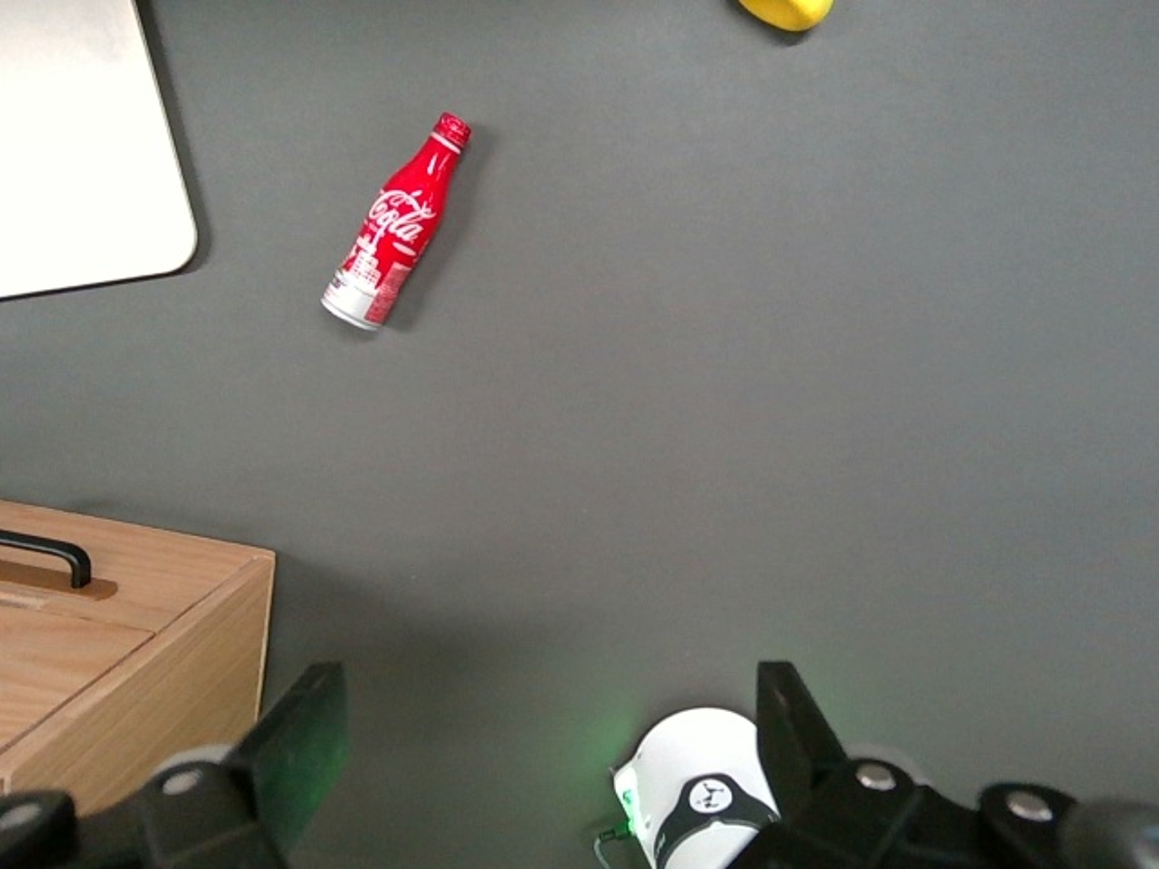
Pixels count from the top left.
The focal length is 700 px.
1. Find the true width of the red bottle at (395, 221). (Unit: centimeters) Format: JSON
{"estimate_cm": 5.2}
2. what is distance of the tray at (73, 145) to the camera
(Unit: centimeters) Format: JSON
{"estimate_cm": 59.2}
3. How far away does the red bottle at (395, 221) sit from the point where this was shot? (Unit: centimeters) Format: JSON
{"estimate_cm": 55.7}
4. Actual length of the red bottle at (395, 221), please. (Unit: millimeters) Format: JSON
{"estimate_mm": 190}
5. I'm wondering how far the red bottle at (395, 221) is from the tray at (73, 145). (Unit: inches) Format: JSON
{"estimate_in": 11.8}
